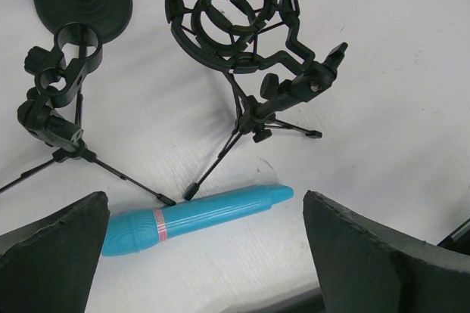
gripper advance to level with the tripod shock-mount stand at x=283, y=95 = 13.1 cm
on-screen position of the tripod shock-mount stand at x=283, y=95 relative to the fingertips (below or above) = above
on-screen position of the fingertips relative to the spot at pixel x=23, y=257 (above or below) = above
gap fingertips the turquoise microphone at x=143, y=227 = 21.7 cm
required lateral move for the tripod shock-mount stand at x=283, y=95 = right
